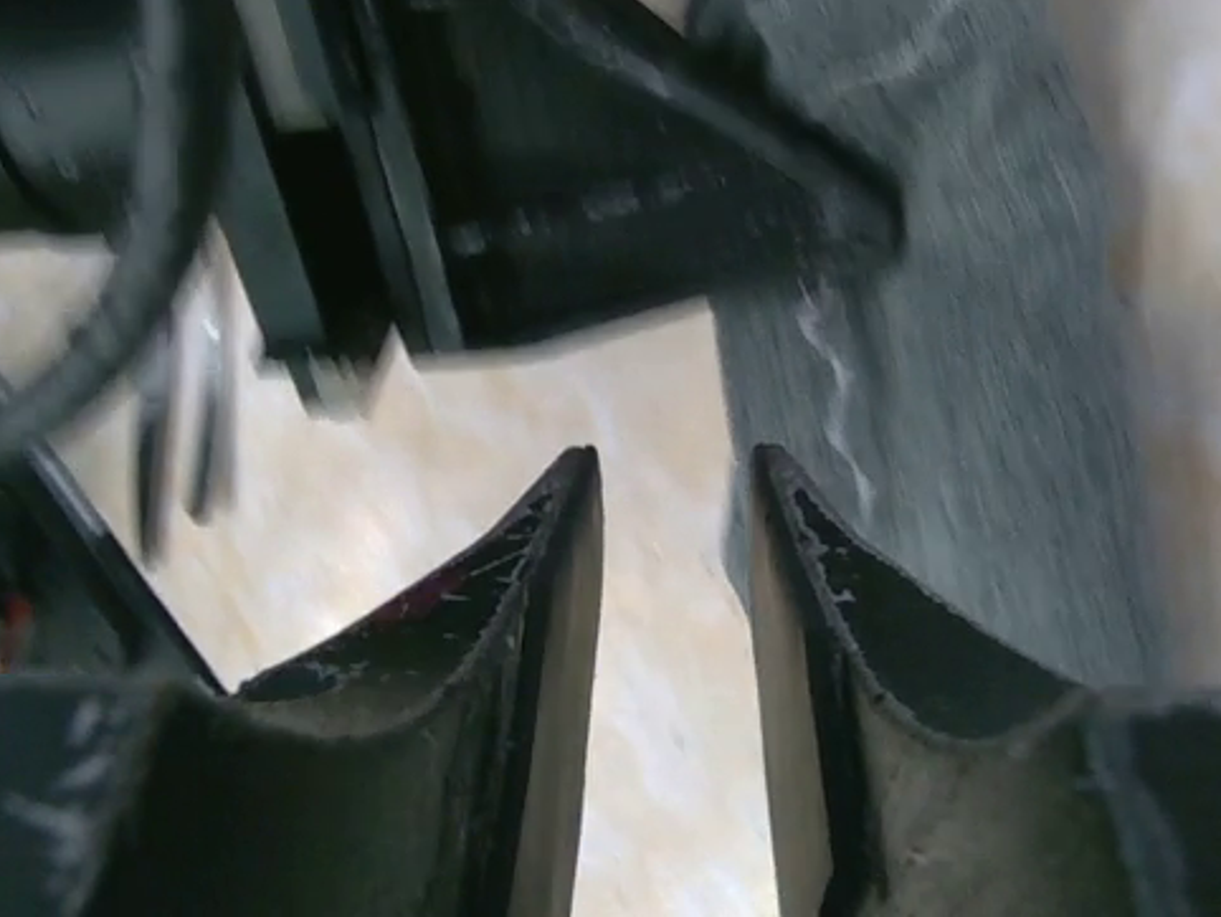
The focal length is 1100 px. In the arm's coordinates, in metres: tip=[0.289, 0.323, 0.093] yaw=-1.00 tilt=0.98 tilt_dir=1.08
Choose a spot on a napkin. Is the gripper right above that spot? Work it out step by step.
Napkin: at (946, 335)
Where the gripper would land: (878, 416)
Error right in the picture ≈ 0.012 m
Error up in the picture ≈ 0.015 m
Picture right, in the arm's axes = (cos(yaw), sin(yaw)) = (cos(-1.00), sin(-1.00)) = (0.540, -0.841)
Picture up, in the arm's axes = (-sin(yaw), cos(yaw)) = (0.841, 0.540)
Move = error right × picture right + error up × picture up = 0.012 × (0.540, -0.841) + 0.015 × (0.841, 0.540) = (0.019, -0.002) m
Goal = tip + move = (0.289, 0.323) + (0.019, -0.002) = (0.308, 0.321) m
Length of the move = √(0.019² + (-0.002)²) = 0.019 m
Lined up (within 0.02 m)? 0.019 < 0.02, so yes
